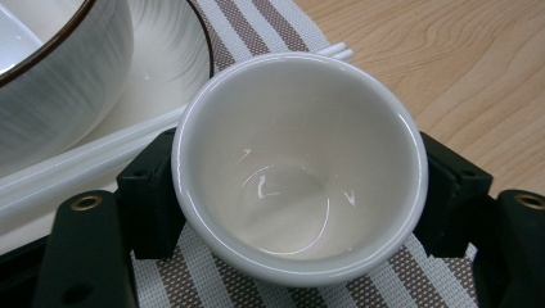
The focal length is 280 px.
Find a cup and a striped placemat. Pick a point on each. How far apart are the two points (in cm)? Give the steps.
Cup: at (300, 163), depth ≈ 12.0 cm
Striped placemat: at (256, 27), depth ≈ 18.4 cm
Offset across the image ≈ 9.1 cm
Depth offset = 18.4 - 12.0 = 6.4 cm
Straight-line distance = sqrt(offset across the image^2 + depth offset^2) = sqrt(9.1^2 + 6.4^2) = 11.1 cm
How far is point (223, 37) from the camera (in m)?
0.179
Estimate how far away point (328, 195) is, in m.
0.115
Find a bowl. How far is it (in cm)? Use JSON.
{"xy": [63, 76], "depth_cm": 8.0}
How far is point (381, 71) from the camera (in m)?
0.172
